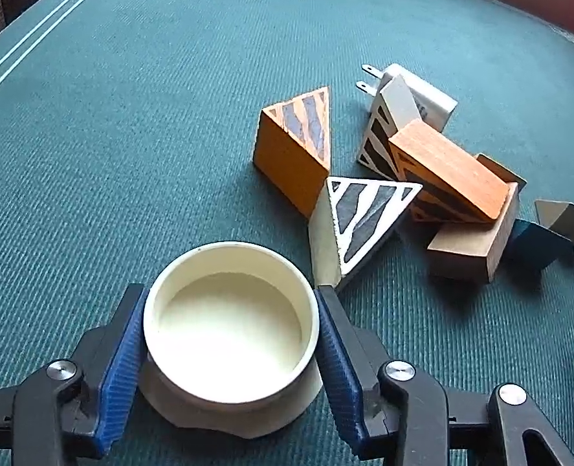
I'm wondering how far point (377, 186) is from point (230, 300).
A: 9.6 centimeters
B: 3.4 centimeters
C: 4.8 centimeters
D: 6.8 centimeters
D: 6.8 centimeters
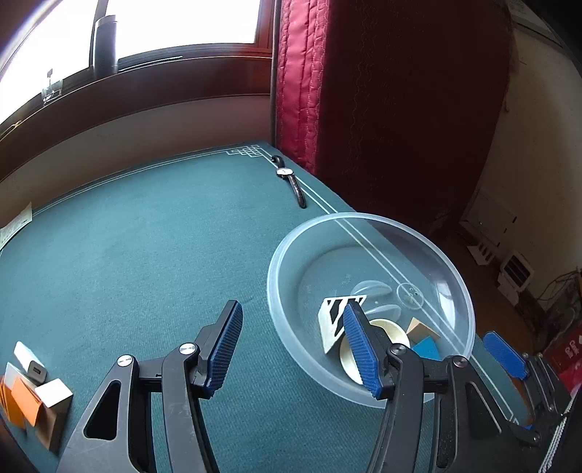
I'm wondering how far point (461, 126) is from point (409, 140).
A: 41.0 centimeters
B: 21.2 centimeters
A: 41.0 centimeters
